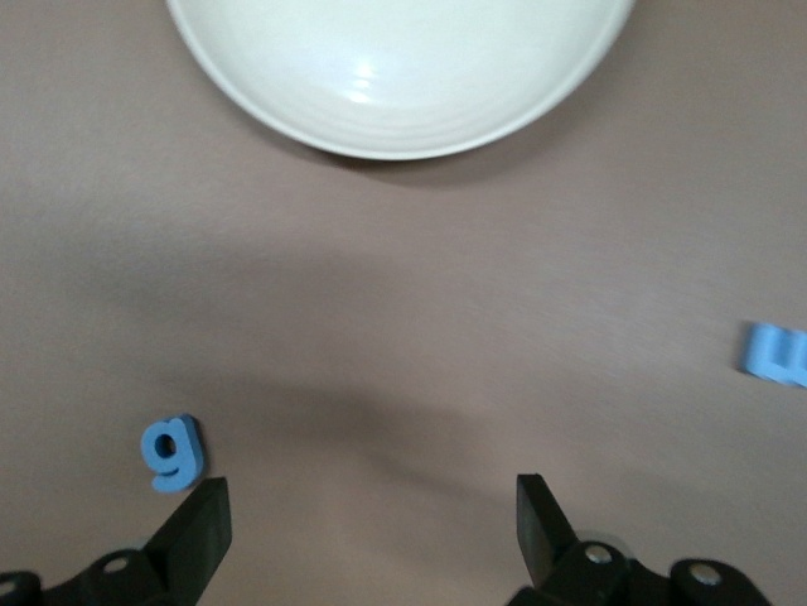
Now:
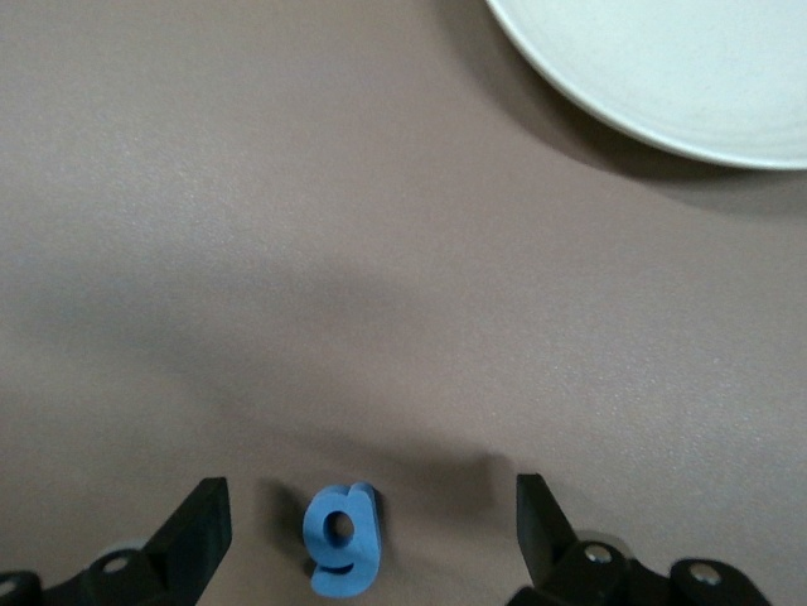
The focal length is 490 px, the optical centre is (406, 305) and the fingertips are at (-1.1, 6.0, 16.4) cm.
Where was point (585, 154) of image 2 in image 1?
[311, 154]
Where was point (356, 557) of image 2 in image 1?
[180, 464]
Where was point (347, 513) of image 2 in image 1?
[170, 435]
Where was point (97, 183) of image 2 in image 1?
out of view
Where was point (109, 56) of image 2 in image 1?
out of view
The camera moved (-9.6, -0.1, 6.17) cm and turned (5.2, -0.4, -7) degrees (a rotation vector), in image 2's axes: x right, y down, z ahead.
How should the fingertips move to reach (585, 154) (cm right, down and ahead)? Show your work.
Match in image 1: (311, 154)
Lens distortion: small
Corrected for the turn = (311, 154) rotated by (-5.2, 0.4, 7) degrees = (333, 192)
Disparity in x = 333 - 585 = -252 px
Pixels from centre = 333 - 406 = -73 px
Depth = (focal length · move right - pixels from centre · move ahead) / disparity = (490 · (-9.6) - (-73) · 6.17) / (-252) = (-4704 - (-450.41)) / (-252) = -4253.59 / (-252) = 16.9 cm
Right of the camera = (x - centre x) · depth / focal length = (585 - 406) · 16.9 / 490 = 6.2 cm
Down from the camera = (y - centre y) · depth / focal length = (154 - 305) · 16.9 / 490 = -5.2 cm
Offset = (right, down, depth) - fingertips = (6.2, -5.2, 16.9) - (-1.1, 6.0, 16.4) = (7.3, -11.2, 0.5) cm
Would closing now pinch that exact spot? no
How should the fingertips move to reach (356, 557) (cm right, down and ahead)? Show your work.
Match in image 1: (180, 464)
Lens distortion: small
Corrected for the turn = (180, 464) rotated by (-5.2, 0.4, 7) degrees = (156, 484)
Disparity in x = 156 - 356 = -200 px
Pixels from centre = 156 - 406 = -250 px
Depth = (focal length · move right - pixels from centre · move ahead) / disparity = (490 · (-9.6) - (-250) · 6.17) / (-200) = (-4704 - (-1542.5)) / (-200) = -3161.5 / (-200) = 15.8 cm
Right of the camera = (x - centre x) · depth / focal length = (356 - 406) · 15.8 / 490 = -1.6 cm
Down from the camera = (y - centre y) · depth / focal length = (557 - 305) · 15.8 / 490 = 8.1 cm
Offset = (right, down, depth) - fingertips = (-1.6, 8.1, 15.8) - (-1.1, 6.0, 16.4) = (-0.5, 2.1, -0.6) cm
Would closing now pinch that exact spot? no
